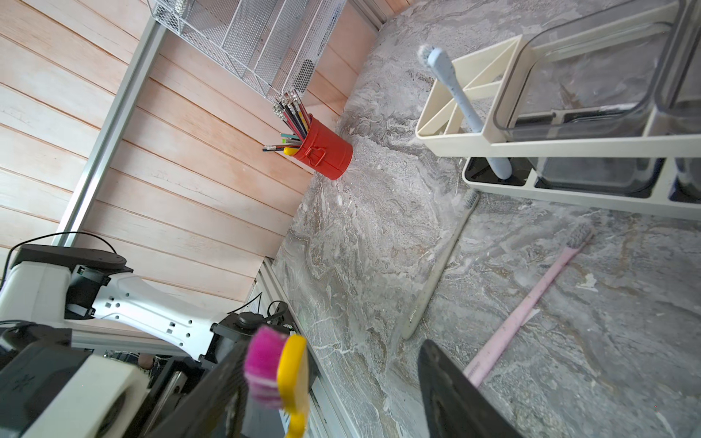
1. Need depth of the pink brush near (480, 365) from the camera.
Approx. 0.230 meters
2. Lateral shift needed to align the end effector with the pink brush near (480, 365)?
0.135 meters right
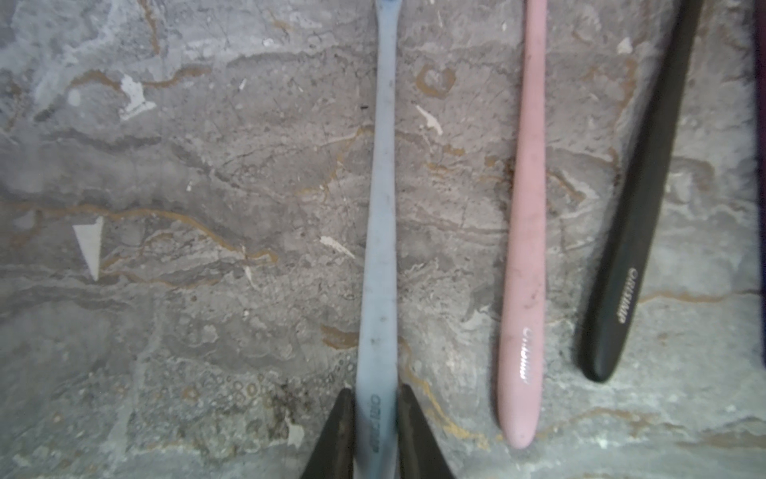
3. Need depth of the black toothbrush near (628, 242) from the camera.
Approx. 0.096 meters
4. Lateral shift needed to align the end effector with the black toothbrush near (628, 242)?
0.091 meters right
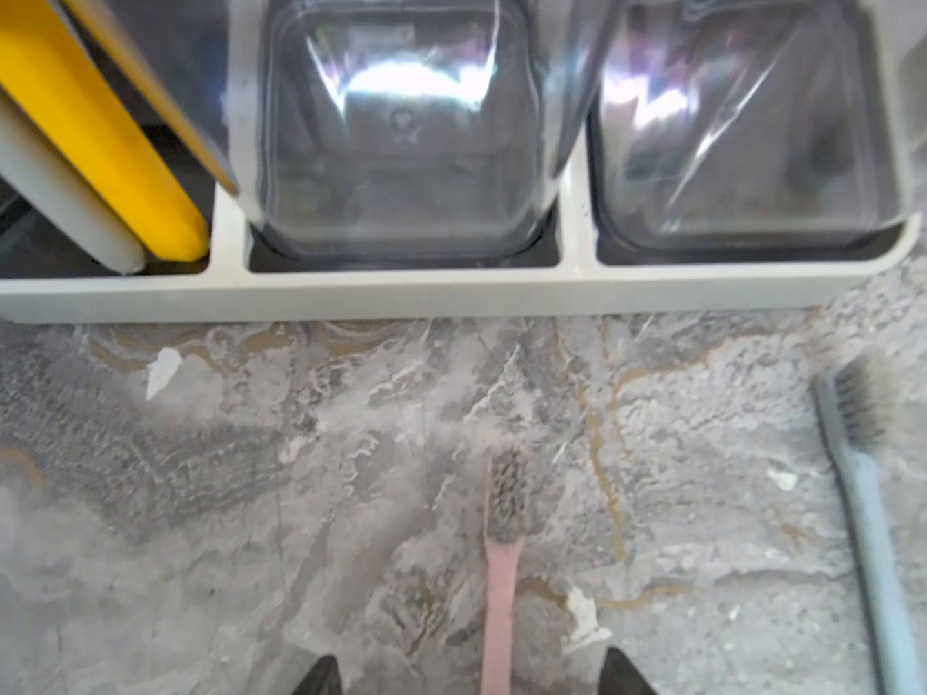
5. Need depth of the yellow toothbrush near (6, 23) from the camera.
Approx. 0.061 meters
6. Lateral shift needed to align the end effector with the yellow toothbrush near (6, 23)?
0.061 meters left
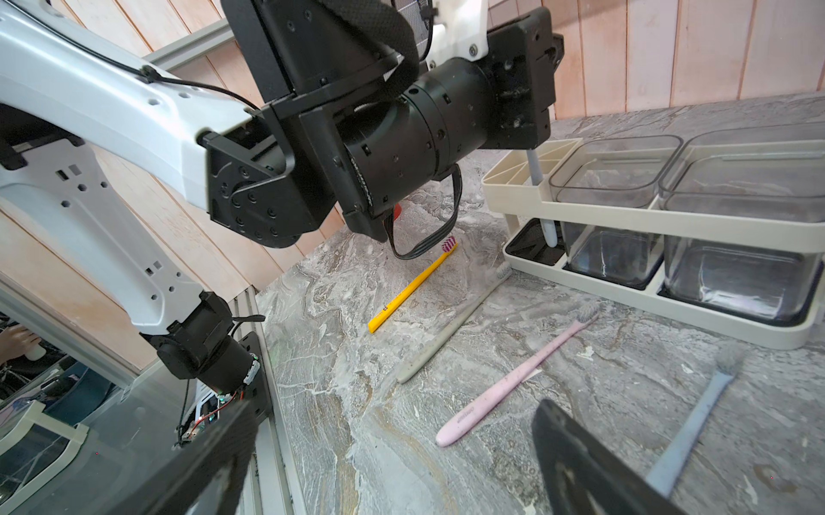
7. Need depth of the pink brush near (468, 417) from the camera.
Approx. 0.250 meters
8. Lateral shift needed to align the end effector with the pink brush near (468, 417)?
0.062 meters right
